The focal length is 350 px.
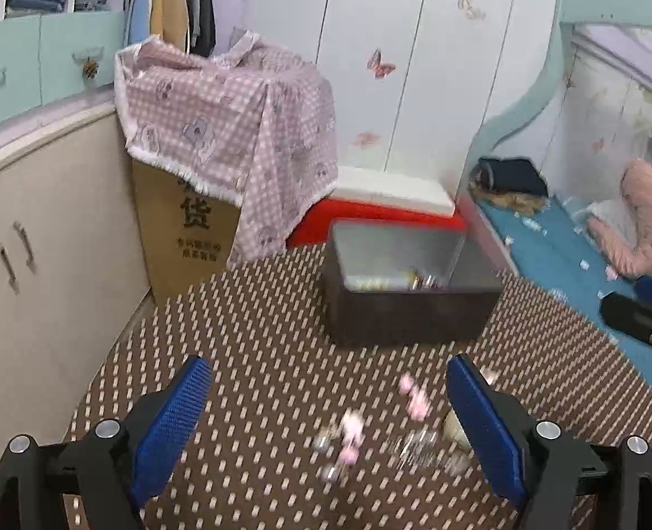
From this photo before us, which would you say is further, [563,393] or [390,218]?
[390,218]

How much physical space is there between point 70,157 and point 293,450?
0.821m

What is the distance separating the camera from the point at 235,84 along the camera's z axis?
74.6 cm

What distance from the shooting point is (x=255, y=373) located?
0.255m

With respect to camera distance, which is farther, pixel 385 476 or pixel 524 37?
pixel 524 37

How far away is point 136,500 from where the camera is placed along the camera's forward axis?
5.2 centimetres

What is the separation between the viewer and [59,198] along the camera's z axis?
62.8 cm

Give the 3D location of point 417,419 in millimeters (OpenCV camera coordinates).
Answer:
(67, 115, 235)

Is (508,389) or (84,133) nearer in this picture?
(508,389)

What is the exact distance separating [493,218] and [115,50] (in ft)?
4.804

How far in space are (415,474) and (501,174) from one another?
55.69 inches

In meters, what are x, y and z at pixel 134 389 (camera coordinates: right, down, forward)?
(-0.144, 0.093, 0.222)

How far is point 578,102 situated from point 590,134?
19.2cm

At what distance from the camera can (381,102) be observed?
142.8 cm

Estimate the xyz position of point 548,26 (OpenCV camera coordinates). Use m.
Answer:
(1.031, -1.116, 1.081)

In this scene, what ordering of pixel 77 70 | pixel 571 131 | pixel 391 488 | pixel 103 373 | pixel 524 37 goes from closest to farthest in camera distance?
pixel 391 488 < pixel 103 373 < pixel 77 70 < pixel 524 37 < pixel 571 131

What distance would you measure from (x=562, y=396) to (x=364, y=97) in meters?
1.458

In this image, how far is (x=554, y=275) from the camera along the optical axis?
3.197 ft

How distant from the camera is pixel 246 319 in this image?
301mm

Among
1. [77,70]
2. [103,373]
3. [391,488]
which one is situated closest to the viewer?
[391,488]

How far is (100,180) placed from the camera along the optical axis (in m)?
0.783

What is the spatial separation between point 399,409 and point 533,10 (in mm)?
1754

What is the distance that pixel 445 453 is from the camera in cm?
21.2
